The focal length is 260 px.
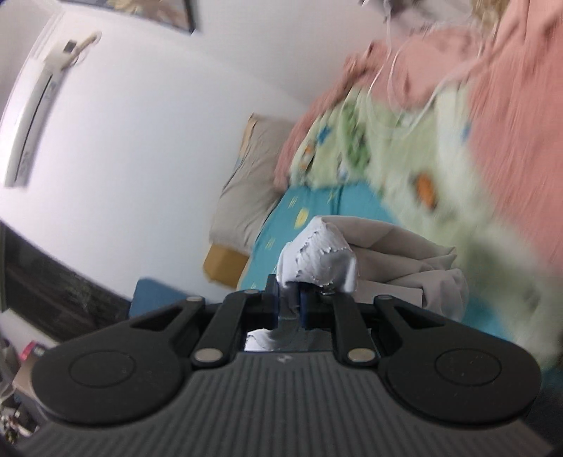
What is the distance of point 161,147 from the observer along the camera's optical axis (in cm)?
125.9

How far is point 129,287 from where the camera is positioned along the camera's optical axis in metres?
1.379

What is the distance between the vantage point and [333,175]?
0.691 metres

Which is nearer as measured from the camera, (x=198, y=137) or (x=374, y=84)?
(x=374, y=84)

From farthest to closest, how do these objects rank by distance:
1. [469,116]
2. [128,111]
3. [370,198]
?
1. [128,111]
2. [370,198]
3. [469,116]

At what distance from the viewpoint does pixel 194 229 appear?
1.401 meters

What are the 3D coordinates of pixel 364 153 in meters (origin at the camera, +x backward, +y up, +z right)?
(-0.492, 0.129, 0.154)

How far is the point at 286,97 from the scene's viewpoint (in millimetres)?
1355

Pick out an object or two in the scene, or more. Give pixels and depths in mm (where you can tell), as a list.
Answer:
- pink blanket [510, 105]
- white air conditioner [35, 105]
- beige pillow [246, 190]: 1199 mm

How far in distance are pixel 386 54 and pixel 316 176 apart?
427 millimetres

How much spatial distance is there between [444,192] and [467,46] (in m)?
0.208

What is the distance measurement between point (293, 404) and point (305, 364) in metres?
0.013

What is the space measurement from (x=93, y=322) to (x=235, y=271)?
50.69 inches

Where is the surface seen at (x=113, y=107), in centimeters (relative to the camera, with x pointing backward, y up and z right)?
(-113.0, 62.2, -96.8)

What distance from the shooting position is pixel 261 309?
0.094 metres

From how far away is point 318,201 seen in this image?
812 mm

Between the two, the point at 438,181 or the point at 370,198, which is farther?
the point at 370,198

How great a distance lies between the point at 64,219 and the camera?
118.1 centimetres
